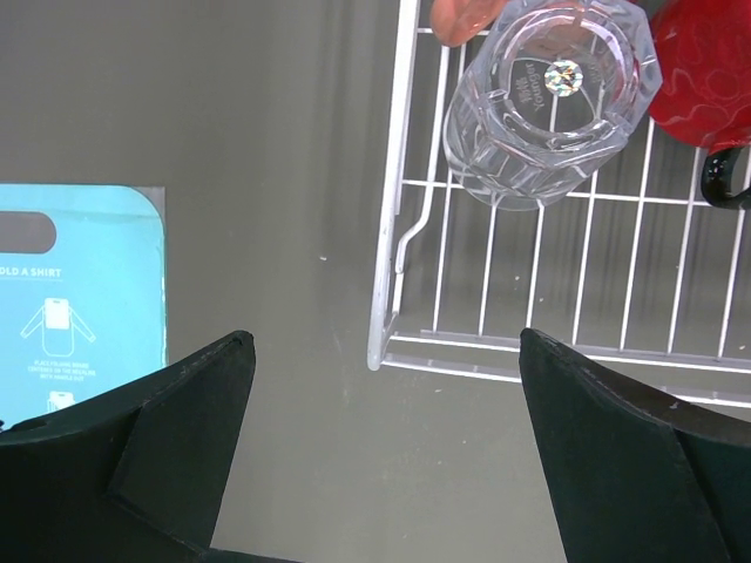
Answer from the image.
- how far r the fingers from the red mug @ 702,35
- 18.3 cm
